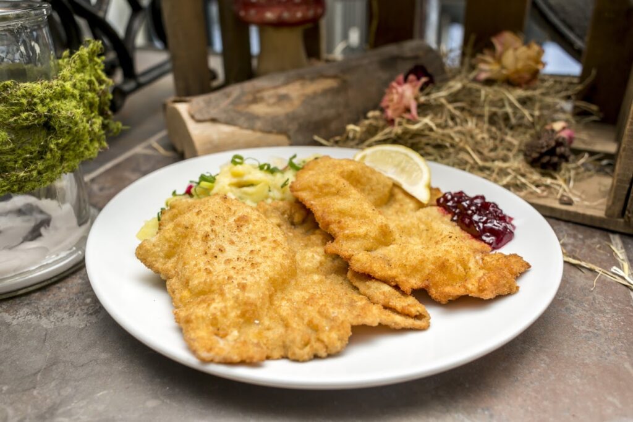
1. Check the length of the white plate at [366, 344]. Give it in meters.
about 0.282 meters
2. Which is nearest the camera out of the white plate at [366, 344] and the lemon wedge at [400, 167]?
the white plate
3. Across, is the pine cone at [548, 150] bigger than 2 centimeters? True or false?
true
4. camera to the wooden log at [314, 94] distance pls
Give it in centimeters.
about 76.2 centimeters
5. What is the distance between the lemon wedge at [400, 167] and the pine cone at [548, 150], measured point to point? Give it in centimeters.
about 15.8 centimeters
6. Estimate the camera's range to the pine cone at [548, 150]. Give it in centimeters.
about 70.8 centimeters
